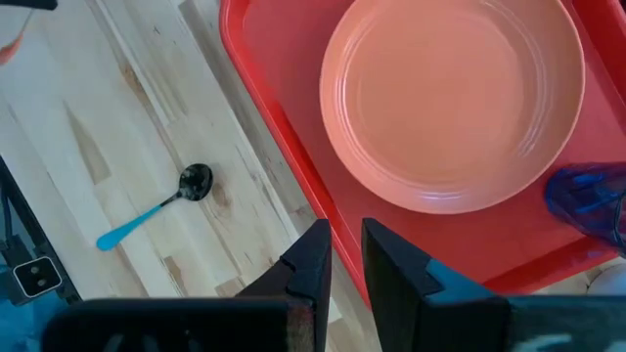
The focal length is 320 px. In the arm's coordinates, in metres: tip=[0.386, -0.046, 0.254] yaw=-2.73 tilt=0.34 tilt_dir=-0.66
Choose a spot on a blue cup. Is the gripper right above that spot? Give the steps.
Blue cup: pixel (587, 199)
Spot straight below the gripper: (365, 182)
Gap right in the picture ≈ 0.193 m
Gap up in the picture ≈ -0.011 m
Picture right, in the arm's axes = (cos(yaw), sin(yaw)) = (cos(-2.73), sin(-2.73)) = (-0.916, -0.400)
Picture up, in the arm's axes = (-sin(yaw), cos(yaw)) = (0.400, -0.916)
Move = gap right · picture right + gap up · picture up = 0.193 · (-0.916, -0.400) + (-0.011) · (0.400, -0.916) = (-0.181, -0.067) m
Goal = tip + move = (0.386, -0.046) + (-0.181, -0.067) = (0.205, -0.113) m
Distance to move = √((-0.181)² + (-0.067)²) = 0.193 m
Lined up (within 0.02 m)? 0.193 ≥ 0.02, so no
